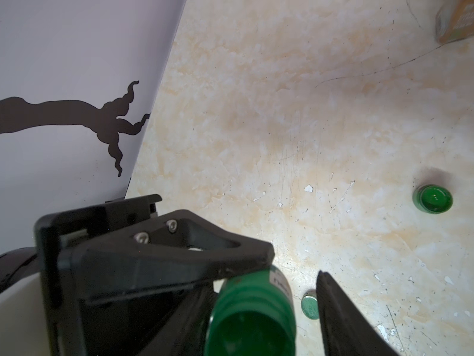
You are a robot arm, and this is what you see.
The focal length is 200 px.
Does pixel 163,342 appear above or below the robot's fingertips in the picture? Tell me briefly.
Pixel 163,342 appears below the robot's fingertips in the picture.
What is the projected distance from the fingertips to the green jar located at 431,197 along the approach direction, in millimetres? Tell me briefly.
About 139mm along the axis.
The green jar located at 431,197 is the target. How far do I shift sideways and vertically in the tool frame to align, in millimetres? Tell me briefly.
Move the gripper 199mm right and 44mm down.
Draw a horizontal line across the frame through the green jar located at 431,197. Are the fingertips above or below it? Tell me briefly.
The fingertips appear below the green jar located at 431,197 in the frame.
